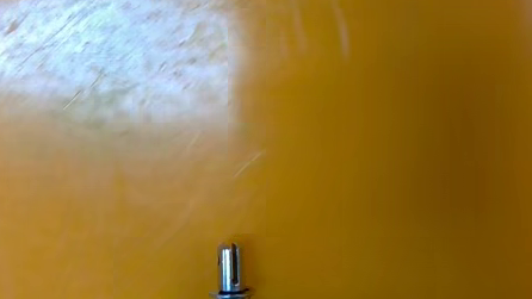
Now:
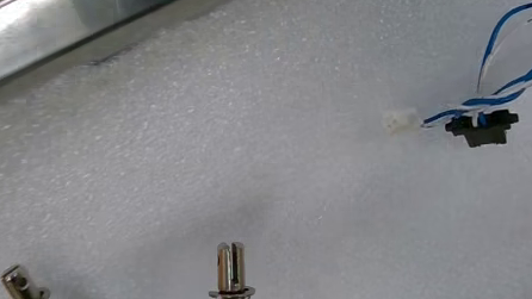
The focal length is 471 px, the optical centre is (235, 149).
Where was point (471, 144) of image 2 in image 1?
out of view
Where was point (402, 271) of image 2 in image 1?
out of view
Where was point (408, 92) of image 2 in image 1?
out of view
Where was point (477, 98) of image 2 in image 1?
out of view
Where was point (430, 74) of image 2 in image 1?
out of view
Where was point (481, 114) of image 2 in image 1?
out of view
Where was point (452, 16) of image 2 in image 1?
out of view
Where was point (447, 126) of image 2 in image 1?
out of view
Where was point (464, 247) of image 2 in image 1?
out of view
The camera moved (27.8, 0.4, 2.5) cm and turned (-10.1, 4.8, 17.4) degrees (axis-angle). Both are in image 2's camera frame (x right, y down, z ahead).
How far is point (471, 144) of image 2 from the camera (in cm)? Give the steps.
In image 1: out of view, so can't triangulate
Depth ≈ 12.2 cm
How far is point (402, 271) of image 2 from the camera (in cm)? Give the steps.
In image 1: out of view, so can't triangulate
Depth ≈ 13.5 cm
